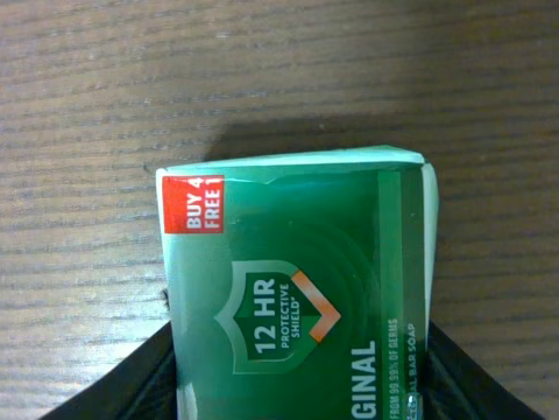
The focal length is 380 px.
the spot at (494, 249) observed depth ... 9.4 centimeters
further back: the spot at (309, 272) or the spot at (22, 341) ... The spot at (22, 341)
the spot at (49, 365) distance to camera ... 11.0 centimeters
